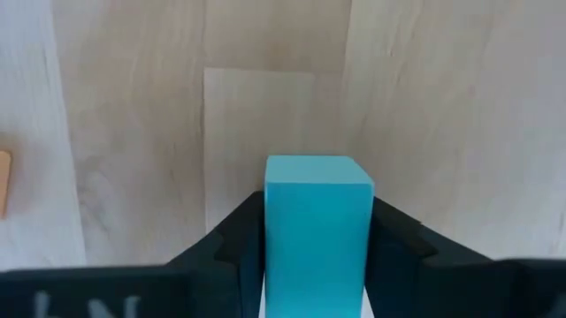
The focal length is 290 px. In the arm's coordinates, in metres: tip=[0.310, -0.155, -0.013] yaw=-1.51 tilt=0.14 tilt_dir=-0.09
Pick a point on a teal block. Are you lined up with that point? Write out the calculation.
Teal block: pixel (319, 185)
Spot straight below the gripper: (310, 205)
Offset right in the picture: about -0.001 m
Offset up in the picture: about 0.017 m
Picture right, in the arm's axes = (cos(yaw), sin(yaw)) = (cos(-1.51), sin(-1.51)) = (0.061, -0.998)
Picture up, in the arm's axes = (-sin(yaw), cos(yaw)) = (0.998, 0.061)
Move = offset right * picture right + offset up * picture up = -0.001 * (0.061, -0.998) + 0.017 * (0.998, 0.061) = (0.017, 0.002) m
Goal = tip + move = (0.310, -0.155) + (0.017, 0.002) = (0.327, -0.153) m
Distance to move = sqrt(0.017^2 + 0.002^2) = 0.017 m
Lined up (within 0.02 m)? 0.017 < 0.02, so yes
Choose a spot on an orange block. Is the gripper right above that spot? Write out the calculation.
Orange block: pixel (4, 155)
Spot straight below the gripper: (310, 205)
Offset right in the picture: about -0.108 m
Offset up in the picture: about 0.021 m
Picture right, in the arm's axes = (cos(yaw), sin(yaw)) = (cos(-1.51), sin(-1.51)) = (0.061, -0.998)
Picture up, in the arm's axes = (-sin(yaw), cos(yaw)) = (0.998, 0.061)
Move = offset right * picture right + offset up * picture up = -0.108 * (0.061, -0.998) + 0.021 * (0.998, 0.061) = (0.014, 0.109) m
Goal = tip + move = (0.310, -0.155) + (0.014, 0.109) = (0.324, -0.046) m
Distance to move = sqrt(0.014^2 + 0.109^2) = 0.110 m
Lined up (within 0.02 m)? 0.110 >= 0.02, so no
